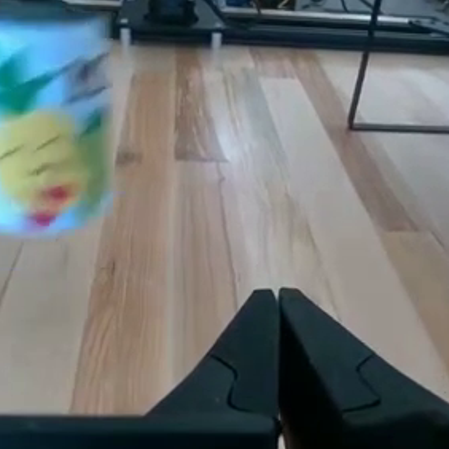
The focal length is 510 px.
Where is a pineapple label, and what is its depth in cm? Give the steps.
Pixel: (29, 80)
Edges: (28, 25), (32, 233)
Size in the image = sqrt((32 - 28)^2 + (233 - 25)^2) = 208 px
Real size ≈ 8.3 cm
Distance = focal length * real size / size in the image = 510 * 8.3 / 208 = 20.4 cm
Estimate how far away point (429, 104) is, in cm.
52.1
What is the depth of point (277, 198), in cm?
36.0
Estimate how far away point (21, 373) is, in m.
0.229
